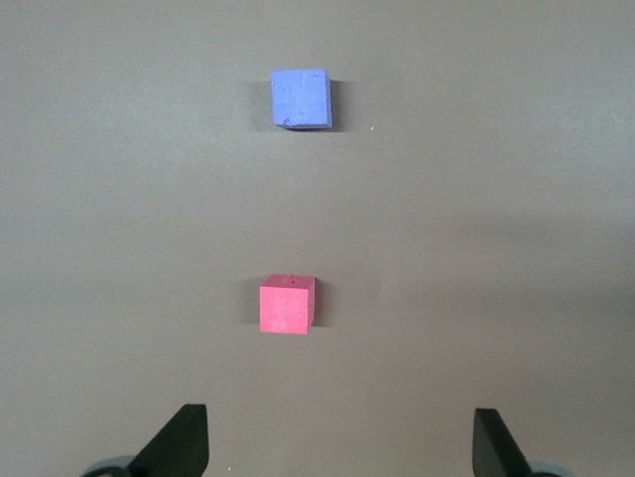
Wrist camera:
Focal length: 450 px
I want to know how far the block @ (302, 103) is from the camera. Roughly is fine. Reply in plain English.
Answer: Close to 0.51 m.
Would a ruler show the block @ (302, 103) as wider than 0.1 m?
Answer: no
